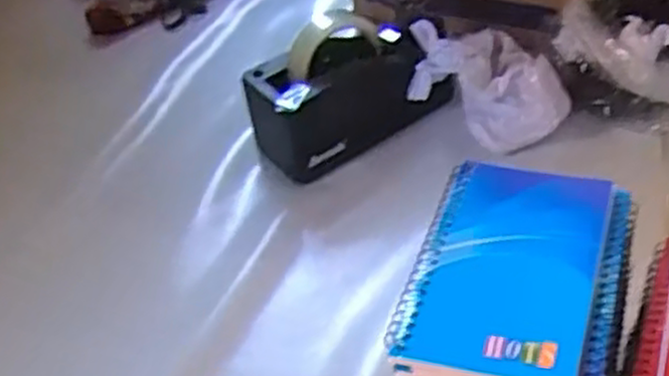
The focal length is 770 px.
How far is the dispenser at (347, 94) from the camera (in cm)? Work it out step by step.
Opposite edges: (254, 137), (417, 43)
Actual size ≈ 17.8 cm
Size in the image = √((417 - 254)² + (137 - 43)²) = 188 px
Depth = focal length · actual size / size in the image = 770 · 17.8 / 188 = 72.9 cm
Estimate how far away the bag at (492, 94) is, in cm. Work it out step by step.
Opposite edges: (409, 28), (563, 120)
Actual size ≈ 17.1 cm
Size in the image = √((563 - 409)² + (120 - 28)²) = 179 px
Depth = focal length · actual size / size in the image = 770 · 17.1 / 179 = 73.6 cm
